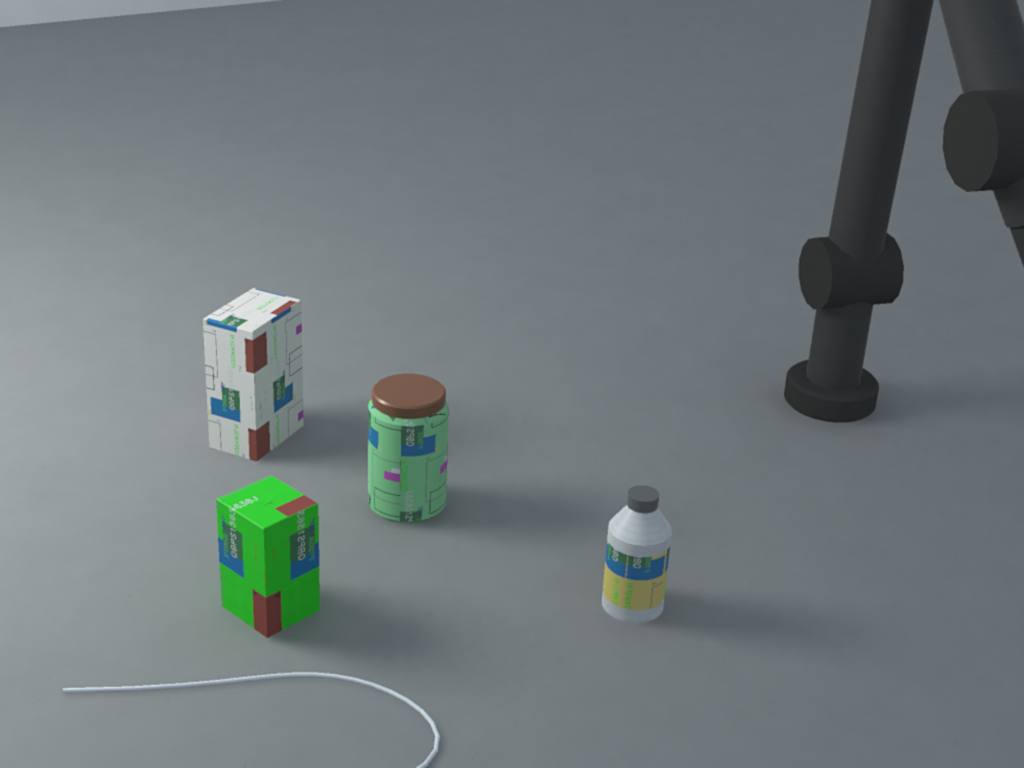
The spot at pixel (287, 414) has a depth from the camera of 176 cm.
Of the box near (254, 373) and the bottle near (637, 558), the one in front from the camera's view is the bottle.
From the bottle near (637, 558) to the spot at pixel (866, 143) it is 59 cm.
